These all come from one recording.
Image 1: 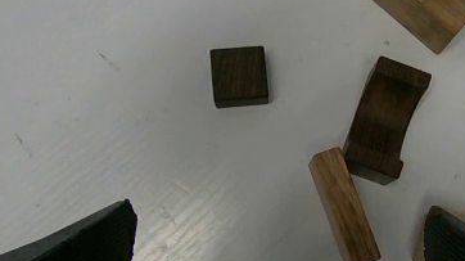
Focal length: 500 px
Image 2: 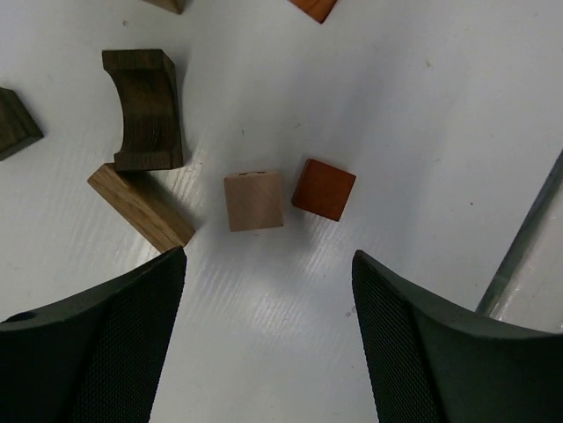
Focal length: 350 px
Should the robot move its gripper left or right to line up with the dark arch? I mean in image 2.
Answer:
left
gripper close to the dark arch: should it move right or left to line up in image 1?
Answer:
right
